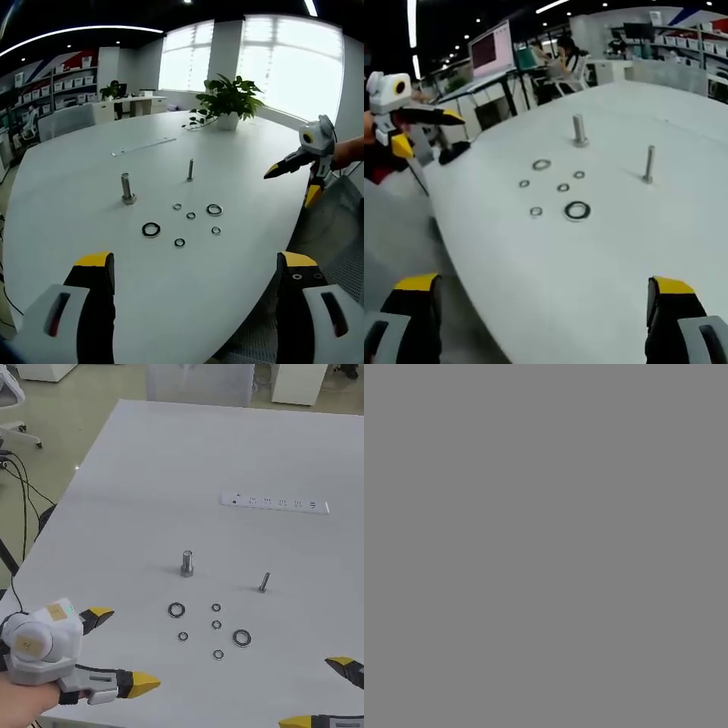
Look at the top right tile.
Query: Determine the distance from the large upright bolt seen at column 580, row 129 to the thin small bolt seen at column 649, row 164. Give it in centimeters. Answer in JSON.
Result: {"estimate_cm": 16}
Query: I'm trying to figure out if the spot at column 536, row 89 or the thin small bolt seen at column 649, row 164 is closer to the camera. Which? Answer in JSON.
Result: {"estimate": "thin small bolt seen at column 649, row 164"}
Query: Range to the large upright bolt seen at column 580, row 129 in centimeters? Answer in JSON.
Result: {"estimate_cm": 37}
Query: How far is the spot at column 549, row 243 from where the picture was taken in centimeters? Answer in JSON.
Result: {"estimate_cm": 22}
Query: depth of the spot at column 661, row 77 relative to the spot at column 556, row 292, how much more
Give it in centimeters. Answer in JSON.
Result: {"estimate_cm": 70}
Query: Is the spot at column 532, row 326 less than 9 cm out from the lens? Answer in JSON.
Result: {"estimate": false}
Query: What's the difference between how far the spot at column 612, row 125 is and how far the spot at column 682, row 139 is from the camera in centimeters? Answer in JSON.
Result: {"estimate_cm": 10}
